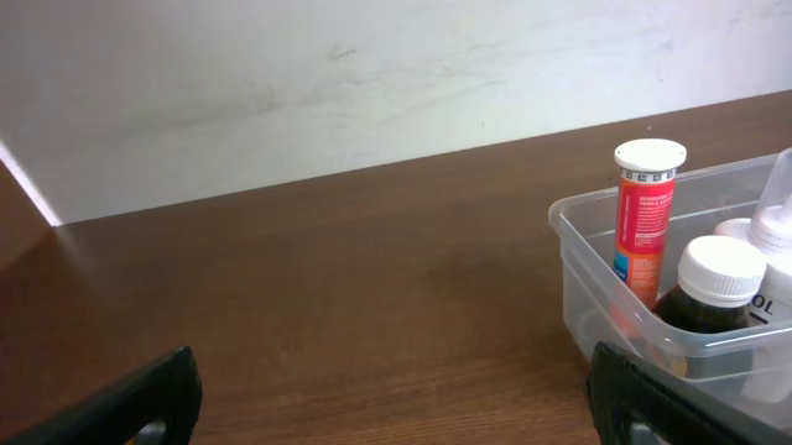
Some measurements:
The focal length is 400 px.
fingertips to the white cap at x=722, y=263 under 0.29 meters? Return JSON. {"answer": true}
